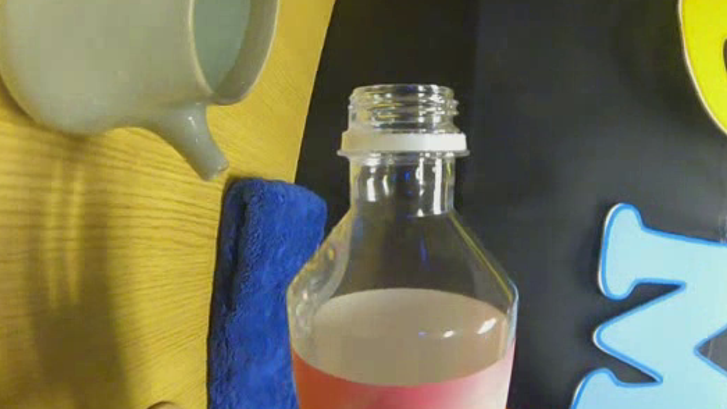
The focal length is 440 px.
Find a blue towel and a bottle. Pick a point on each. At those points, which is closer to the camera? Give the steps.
Blue towel: at (275, 213), depth ~ 32.2 cm
Bottle: at (399, 301), depth ~ 8.7 cm
Comparison: 8.7 < 32.2
Closer: bottle
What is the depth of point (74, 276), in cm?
14.5
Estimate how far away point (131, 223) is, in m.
0.188
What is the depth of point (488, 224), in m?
0.455
